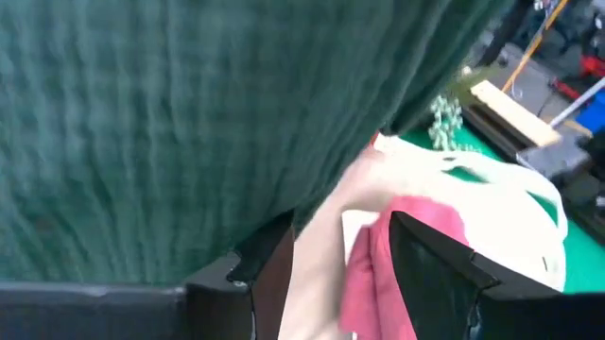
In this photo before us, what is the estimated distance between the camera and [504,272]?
0.064 metres

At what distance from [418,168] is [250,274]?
1.025ft

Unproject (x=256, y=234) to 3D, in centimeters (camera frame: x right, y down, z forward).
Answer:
(-1.3, 1.7, 8.5)

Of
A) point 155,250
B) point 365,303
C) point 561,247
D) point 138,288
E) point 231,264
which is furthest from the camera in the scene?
point 561,247

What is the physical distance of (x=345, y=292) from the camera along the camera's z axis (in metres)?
0.255

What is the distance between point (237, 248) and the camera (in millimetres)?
75

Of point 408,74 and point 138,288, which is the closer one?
point 138,288

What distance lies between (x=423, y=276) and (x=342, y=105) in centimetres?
4.8

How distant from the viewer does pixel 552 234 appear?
36.6 cm

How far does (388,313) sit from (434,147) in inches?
12.12

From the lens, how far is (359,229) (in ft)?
0.942

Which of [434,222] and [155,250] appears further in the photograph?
[434,222]

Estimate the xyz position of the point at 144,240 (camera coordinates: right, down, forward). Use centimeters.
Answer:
(-4.8, 2.0, 9.1)

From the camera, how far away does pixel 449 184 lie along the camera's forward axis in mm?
345

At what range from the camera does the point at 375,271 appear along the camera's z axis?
0.254m

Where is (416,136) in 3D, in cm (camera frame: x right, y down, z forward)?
(17.5, -5.7, 47.9)

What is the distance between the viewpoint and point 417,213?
27.4cm

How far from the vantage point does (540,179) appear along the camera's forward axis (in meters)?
0.424

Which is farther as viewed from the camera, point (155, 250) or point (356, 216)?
point (356, 216)

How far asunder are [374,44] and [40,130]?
7.6 centimetres

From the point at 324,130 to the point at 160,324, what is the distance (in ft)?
0.188

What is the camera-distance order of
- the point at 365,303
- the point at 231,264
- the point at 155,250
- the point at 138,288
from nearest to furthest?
the point at 138,288 < the point at 231,264 < the point at 155,250 < the point at 365,303

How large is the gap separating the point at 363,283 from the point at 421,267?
0.187 m
